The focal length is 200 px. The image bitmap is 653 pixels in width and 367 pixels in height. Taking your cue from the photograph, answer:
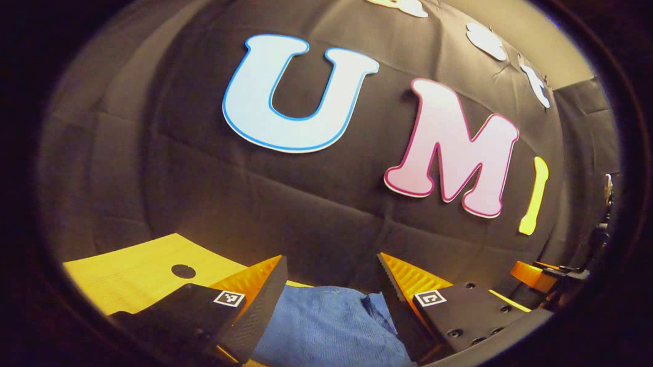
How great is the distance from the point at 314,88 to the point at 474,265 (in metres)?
0.615

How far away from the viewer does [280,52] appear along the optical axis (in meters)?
0.308

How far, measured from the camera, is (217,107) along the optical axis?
33.0cm

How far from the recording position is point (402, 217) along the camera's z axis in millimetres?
355

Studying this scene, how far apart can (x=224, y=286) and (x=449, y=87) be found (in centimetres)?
49.1

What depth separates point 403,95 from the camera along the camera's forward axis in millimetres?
322

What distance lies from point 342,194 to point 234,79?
344 millimetres

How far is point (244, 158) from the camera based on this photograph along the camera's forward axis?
0.344 meters

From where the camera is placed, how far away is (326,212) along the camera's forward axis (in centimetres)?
35.8

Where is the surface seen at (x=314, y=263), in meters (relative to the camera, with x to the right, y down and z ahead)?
(-0.025, 0.190, 0.375)

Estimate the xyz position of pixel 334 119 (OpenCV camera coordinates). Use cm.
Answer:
(1.3, -12.8, 32.9)

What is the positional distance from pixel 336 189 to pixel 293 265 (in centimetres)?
20.6

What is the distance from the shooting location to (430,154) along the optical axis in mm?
331

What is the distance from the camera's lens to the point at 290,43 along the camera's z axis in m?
0.303
